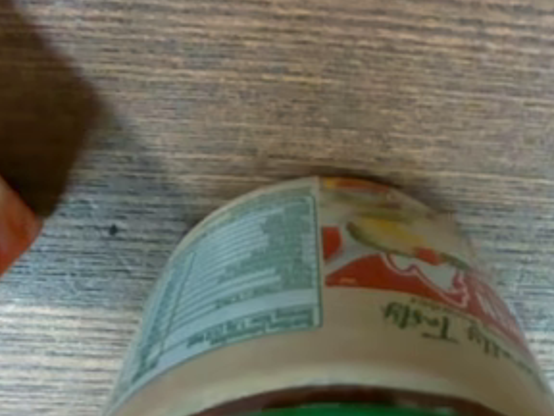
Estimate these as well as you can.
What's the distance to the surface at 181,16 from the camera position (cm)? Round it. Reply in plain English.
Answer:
About 10 centimeters from the camera.
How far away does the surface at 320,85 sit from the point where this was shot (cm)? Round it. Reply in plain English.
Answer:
Around 11 centimeters.
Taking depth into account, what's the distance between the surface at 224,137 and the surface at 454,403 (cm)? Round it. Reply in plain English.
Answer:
About 6 centimeters apart.
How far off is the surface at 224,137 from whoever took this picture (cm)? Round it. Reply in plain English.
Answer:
Estimated at 11 centimeters.
